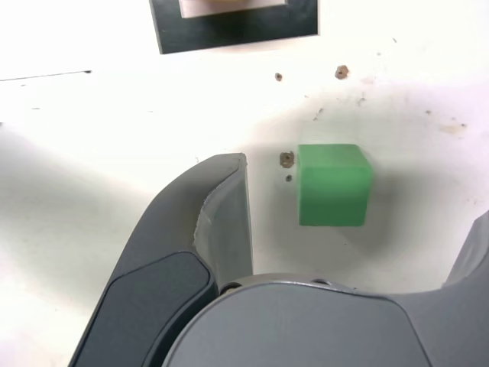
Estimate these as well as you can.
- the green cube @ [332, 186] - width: 4.0 centimeters.
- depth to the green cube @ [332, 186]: 16.9 centimeters.
